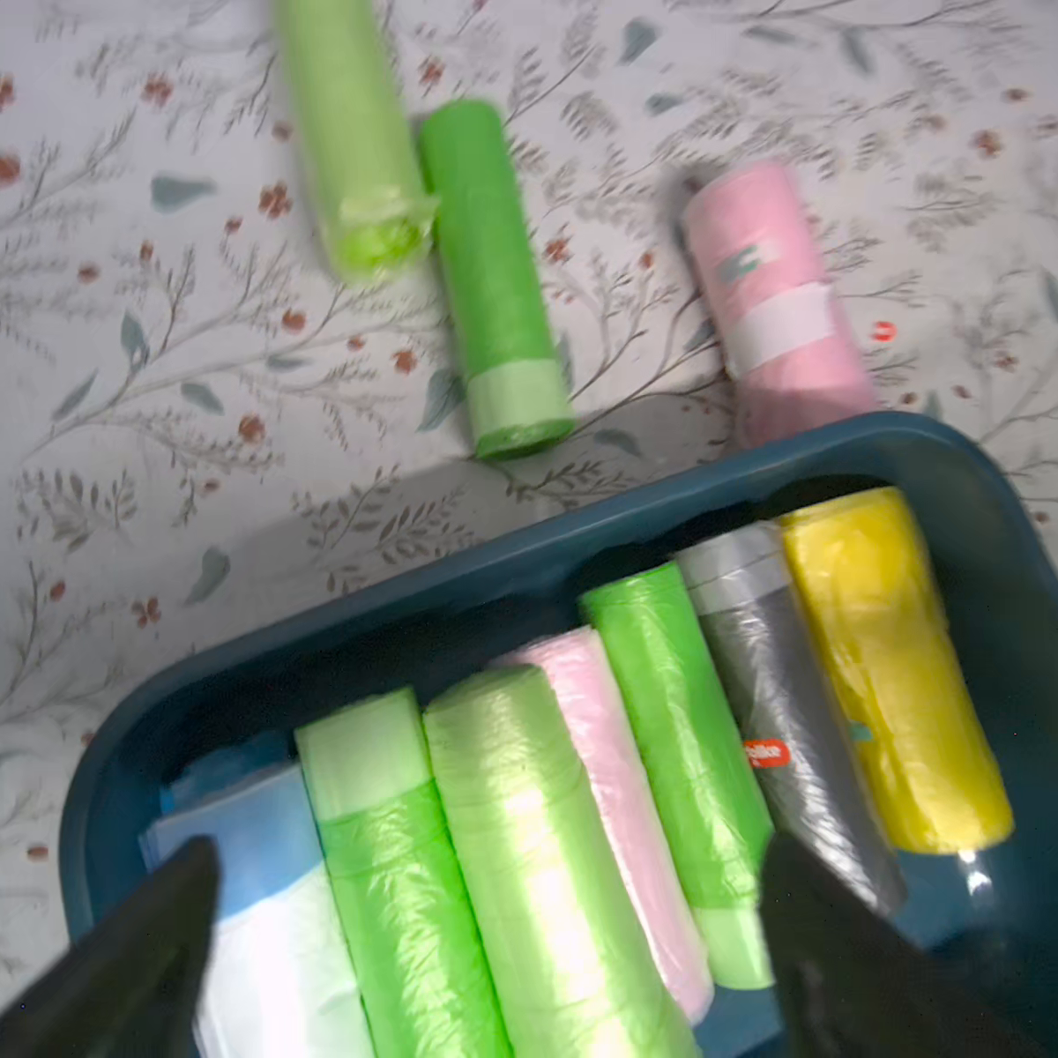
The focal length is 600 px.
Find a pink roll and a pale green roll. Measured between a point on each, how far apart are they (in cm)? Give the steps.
Pink roll: at (793, 358), depth: about 26.0 cm
Pale green roll: at (582, 994), depth: about 16.6 cm
Offset across the image: about 22.0 cm
Depth offset = 26.0 - 16.6 = 9.4 cm
Straight-line distance = sqrt(offset across the image^2 + depth offset^2) = sqrt(22.0^2 + 9.4^2) = 23.9 cm
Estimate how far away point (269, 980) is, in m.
0.163
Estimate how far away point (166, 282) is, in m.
0.280
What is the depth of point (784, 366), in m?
0.262
